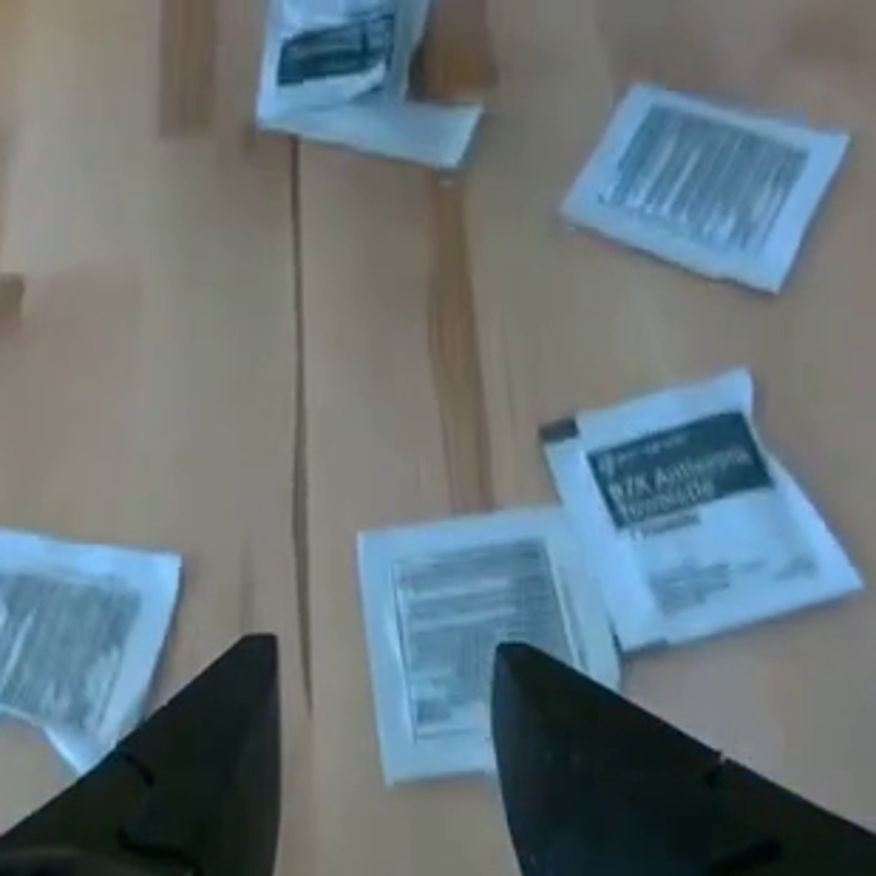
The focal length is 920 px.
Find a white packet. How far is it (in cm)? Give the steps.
Pixel: (710, 542)
Edges: (661, 393), (739, 625)
Size in pixels = √((739 − 661)² + (625 − 393)²) = 245 px
Real size ≈ 5.5 cm
Depth = focal length × real size ÷ size in pixels = 920 × 5.5 ÷ 245 = 20.7 cm
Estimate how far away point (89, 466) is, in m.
0.23
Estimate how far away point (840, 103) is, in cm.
23.2
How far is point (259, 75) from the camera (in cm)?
27.0
